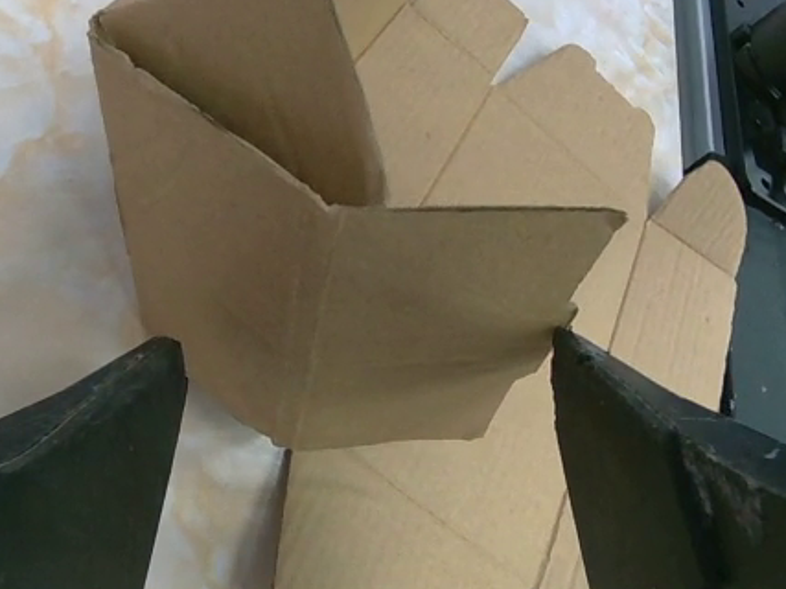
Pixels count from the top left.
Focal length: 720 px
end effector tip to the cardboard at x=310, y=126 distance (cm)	6
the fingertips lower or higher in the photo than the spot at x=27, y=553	higher
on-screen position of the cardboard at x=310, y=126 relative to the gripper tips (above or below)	above
